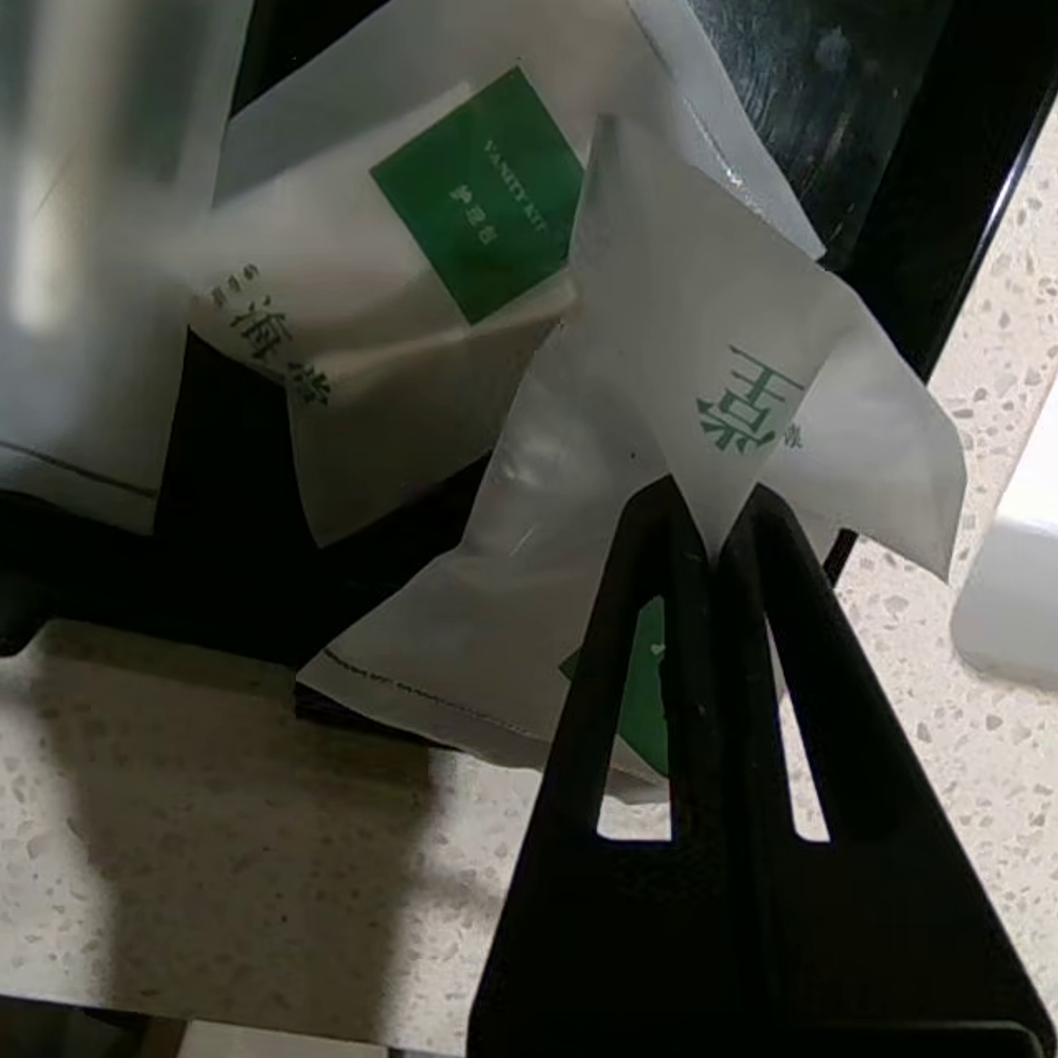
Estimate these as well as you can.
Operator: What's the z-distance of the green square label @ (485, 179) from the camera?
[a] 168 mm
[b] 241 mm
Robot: a
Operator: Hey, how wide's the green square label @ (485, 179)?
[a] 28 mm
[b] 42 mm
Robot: a
